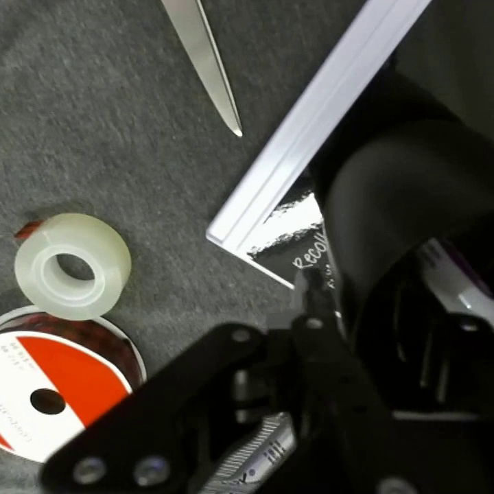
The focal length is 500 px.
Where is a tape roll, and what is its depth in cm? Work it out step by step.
Location: (71, 234)
Edge pixels: (24, 241), (122, 290)
Apparent size = sqrt((122 - 24)^2 + (290 - 241)^2) = 110 px
Real size: about 5.3 cm
Depth = focal length * real size / apparent size = 500 * 5.3 / 110 = 24.1 cm
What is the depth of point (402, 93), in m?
0.221
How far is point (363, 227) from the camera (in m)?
0.179
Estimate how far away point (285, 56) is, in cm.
22.6
